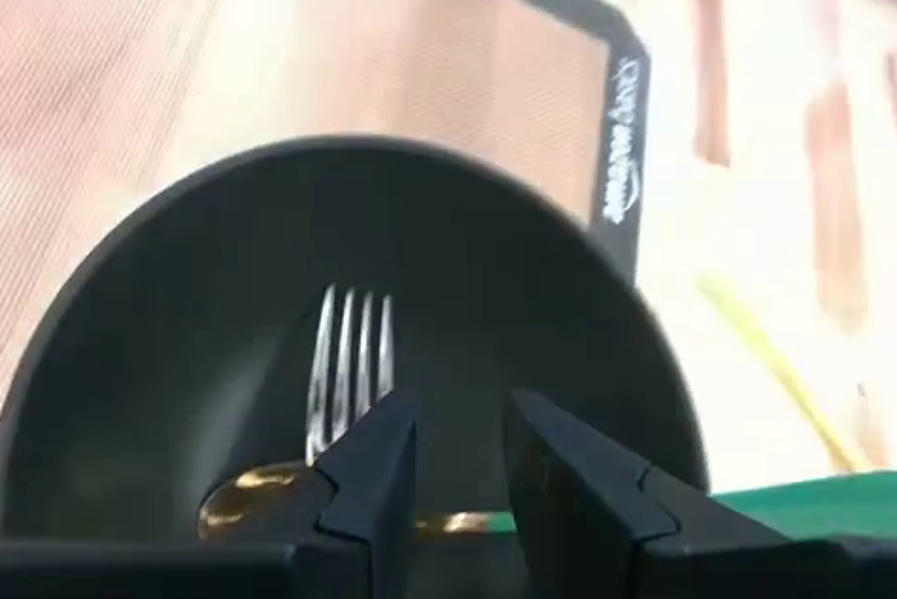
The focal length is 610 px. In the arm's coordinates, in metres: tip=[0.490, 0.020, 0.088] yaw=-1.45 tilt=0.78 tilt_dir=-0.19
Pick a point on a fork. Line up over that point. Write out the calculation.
Fork: at (348, 369)
Spot straight below the gripper: (355, 483)
Gap right in the picture ≈ -0.009 m
Gap up in the picture ≈ 0.028 m
Picture right, in the arm's axes = (cos(yaw), sin(yaw)) = (cos(-1.45), sin(-1.45)) = (0.121, -0.993)
Picture up, in the arm's axes = (-sin(yaw), cos(yaw)) = (0.993, 0.121)
Move = gap right × picture right + gap up × picture up = -0.009 × (0.121, -0.993) + 0.028 × (0.993, 0.121) = (0.027, 0.012) m
New position = tip + move = (0.490, 0.020) + (0.027, 0.012) = (0.517, 0.032) m
Distance to move = √(0.027² + 0.012²) = 0.030 m
Already lined up (within 0.02 m)? 0.030 ≥ 0.02, so no
